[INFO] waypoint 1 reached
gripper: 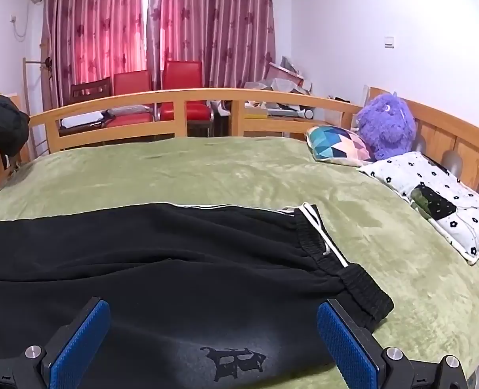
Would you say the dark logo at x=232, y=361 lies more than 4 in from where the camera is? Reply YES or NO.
YES
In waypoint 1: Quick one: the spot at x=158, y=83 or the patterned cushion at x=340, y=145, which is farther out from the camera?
spot at x=158, y=83
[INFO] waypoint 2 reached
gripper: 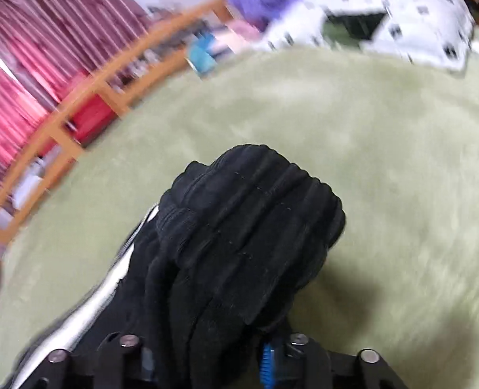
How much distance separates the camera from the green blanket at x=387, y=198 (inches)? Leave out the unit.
7.3
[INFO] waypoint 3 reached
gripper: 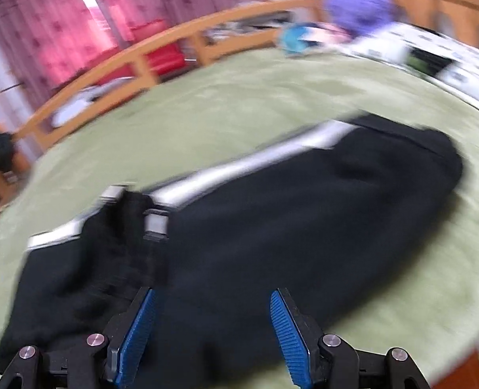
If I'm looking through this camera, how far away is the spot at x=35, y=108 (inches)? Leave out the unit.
73.3
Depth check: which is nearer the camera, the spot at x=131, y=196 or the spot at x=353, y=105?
spot at x=131, y=196
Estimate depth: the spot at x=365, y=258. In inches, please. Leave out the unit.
6.5
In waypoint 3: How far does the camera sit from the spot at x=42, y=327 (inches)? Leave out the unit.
6.6
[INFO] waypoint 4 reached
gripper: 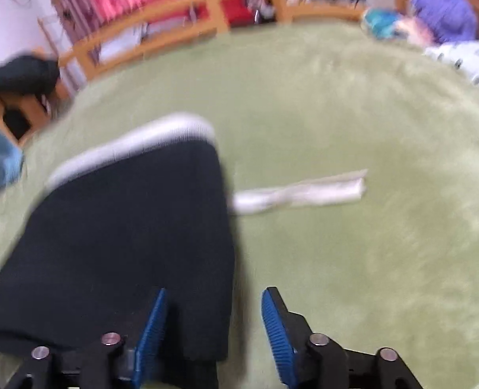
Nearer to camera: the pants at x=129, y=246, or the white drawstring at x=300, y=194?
pants
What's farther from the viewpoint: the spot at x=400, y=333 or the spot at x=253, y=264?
spot at x=253, y=264
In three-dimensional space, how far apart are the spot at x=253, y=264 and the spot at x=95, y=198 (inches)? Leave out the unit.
7.3
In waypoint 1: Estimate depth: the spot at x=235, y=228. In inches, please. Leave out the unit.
19.3
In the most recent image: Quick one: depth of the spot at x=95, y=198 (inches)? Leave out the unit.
9.4
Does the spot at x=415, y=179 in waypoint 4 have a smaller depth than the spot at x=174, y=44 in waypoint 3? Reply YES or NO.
YES
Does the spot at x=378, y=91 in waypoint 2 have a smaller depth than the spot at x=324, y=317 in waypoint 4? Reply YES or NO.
NO
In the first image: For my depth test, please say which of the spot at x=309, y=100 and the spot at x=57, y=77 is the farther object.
spot at x=57, y=77
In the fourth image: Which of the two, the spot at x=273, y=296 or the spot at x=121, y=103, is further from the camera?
spot at x=121, y=103
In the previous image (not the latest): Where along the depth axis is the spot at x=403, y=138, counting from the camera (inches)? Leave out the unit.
8.1
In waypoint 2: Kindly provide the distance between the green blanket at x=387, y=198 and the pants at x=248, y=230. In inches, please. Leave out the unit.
6.2
